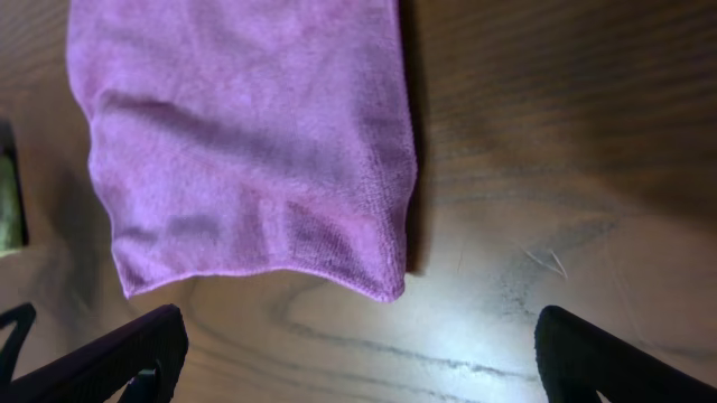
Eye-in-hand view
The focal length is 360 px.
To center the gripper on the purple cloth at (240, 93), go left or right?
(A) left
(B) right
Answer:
A
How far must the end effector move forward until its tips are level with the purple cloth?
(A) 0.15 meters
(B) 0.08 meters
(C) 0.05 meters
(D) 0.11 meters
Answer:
A
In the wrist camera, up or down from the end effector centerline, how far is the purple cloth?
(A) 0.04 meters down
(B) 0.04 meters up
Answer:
B
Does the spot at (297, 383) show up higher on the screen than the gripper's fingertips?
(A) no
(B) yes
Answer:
A
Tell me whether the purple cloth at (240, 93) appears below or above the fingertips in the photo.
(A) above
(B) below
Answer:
A
